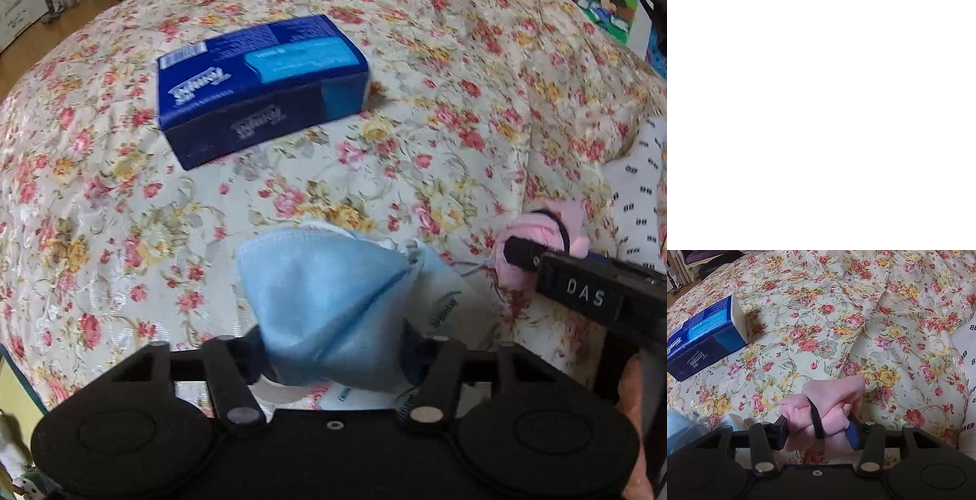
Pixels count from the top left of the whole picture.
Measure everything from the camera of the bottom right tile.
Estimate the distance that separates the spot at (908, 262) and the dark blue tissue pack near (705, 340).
I'd say 39.3 cm.
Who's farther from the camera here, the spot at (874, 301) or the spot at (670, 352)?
The spot at (874, 301), it's more distant.
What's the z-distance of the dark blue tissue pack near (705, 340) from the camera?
It's 21.3 cm away.
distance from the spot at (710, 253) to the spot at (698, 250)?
My estimate is 33.2 cm.
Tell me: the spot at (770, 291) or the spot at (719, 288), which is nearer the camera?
Going with the spot at (770, 291).
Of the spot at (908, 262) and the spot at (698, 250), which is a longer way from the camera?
The spot at (698, 250) is the farther one.
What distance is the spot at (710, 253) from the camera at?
It's about 110.9 cm away.
